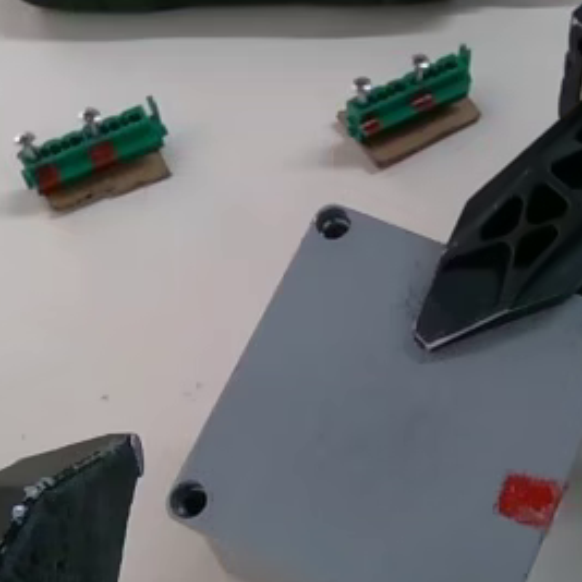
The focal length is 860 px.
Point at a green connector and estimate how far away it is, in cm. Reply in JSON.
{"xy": [437, 83], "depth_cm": 28.1}
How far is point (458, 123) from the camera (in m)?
0.294
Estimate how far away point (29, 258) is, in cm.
28.0
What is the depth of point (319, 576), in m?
0.169
